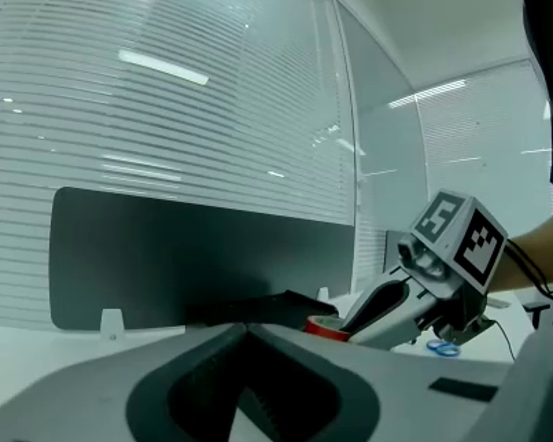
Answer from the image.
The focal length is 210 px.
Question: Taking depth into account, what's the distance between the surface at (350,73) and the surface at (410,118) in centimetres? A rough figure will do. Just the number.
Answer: 98

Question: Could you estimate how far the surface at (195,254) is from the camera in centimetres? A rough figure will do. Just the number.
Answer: 36

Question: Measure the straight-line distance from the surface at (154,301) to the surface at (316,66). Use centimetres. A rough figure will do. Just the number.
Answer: 91

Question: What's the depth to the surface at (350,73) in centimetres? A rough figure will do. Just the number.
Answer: 82

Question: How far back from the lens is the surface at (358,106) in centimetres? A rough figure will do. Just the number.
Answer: 86

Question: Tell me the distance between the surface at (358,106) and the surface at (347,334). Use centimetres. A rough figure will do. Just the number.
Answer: 97

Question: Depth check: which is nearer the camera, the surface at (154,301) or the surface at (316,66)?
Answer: surface at (154,301)

